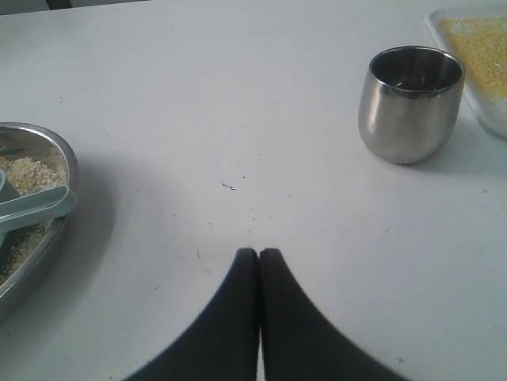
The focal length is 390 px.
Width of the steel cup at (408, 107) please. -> About 7 centimeters
